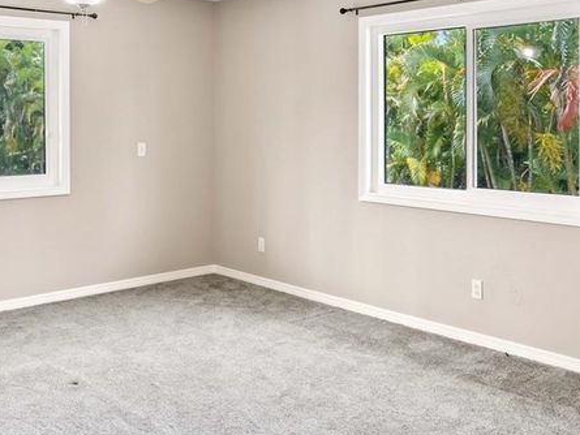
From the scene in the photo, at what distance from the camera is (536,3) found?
414 cm

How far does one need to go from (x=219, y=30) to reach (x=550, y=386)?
3928 mm

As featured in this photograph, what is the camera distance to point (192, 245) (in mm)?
6410

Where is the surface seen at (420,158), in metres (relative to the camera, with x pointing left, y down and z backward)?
(-0.89, -0.41, -5.02)

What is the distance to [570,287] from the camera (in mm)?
4166

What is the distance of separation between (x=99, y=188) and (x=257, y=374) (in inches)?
92.8

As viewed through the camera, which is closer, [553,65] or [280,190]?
[553,65]

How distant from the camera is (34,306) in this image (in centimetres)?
541

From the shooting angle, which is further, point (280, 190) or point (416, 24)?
point (280, 190)

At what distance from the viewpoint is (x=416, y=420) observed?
3518 mm

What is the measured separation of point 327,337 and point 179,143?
233 centimetres

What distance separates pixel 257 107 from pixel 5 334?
101 inches

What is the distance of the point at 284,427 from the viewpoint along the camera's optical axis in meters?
3.44

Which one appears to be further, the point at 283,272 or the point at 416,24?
the point at 283,272

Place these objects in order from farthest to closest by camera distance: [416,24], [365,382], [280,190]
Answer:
[280,190] > [416,24] > [365,382]

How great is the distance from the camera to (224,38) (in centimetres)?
622

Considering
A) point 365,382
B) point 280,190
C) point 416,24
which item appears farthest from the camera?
point 280,190

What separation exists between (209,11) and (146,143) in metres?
1.30

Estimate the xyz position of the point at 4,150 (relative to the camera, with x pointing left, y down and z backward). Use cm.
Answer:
(208, -50, -531)

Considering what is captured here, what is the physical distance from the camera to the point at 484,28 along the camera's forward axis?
14.8ft

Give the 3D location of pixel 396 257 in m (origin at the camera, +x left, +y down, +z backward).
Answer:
(-0.73, 0.26, -5.10)

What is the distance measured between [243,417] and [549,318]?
187 cm

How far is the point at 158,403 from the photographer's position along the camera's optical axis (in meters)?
3.71
